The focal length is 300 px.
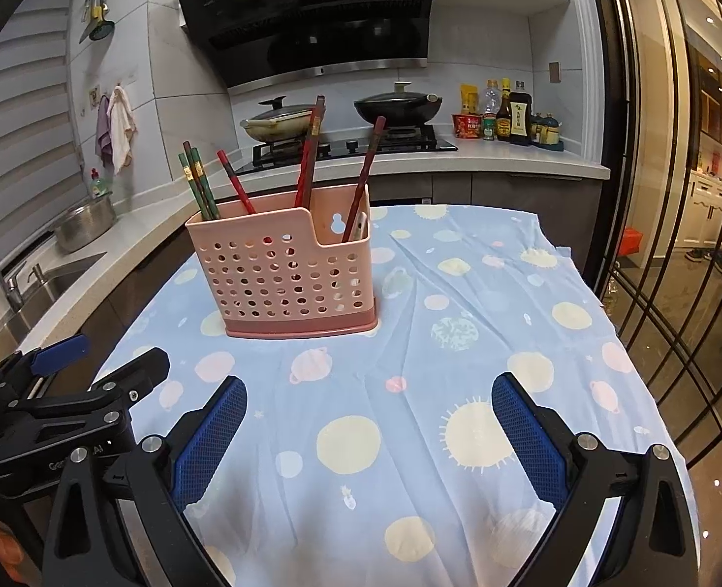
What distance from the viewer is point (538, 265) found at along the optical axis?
40.0cm

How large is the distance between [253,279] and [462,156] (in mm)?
727

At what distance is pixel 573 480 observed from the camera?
4.8cm

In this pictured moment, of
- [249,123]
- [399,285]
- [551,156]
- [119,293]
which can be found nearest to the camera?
[399,285]

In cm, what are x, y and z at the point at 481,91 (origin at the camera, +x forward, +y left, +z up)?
(109.5, -54.2, 92.8)

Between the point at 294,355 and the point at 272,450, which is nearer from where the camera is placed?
the point at 272,450

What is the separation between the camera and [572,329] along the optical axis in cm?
29.1

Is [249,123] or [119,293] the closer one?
[119,293]

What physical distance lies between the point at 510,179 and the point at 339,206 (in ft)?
2.36

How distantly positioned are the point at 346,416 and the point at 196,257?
0.46 m

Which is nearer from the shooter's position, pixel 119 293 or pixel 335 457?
pixel 335 457

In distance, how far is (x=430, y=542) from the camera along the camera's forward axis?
0.493 ft

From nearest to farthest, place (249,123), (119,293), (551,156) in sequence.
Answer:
1. (119,293)
2. (551,156)
3. (249,123)

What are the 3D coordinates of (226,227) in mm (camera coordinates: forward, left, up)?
(262, 126, 62)

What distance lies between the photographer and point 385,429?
23.3 centimetres

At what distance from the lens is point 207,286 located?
445mm

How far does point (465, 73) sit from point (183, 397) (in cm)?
150.6

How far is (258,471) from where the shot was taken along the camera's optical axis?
0.21 meters

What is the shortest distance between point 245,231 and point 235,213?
7.2cm

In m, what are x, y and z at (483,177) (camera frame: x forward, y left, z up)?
(0.802, -0.357, 0.342)

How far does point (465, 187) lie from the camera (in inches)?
32.56

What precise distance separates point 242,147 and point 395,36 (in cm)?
88.1

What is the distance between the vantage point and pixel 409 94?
0.88 metres
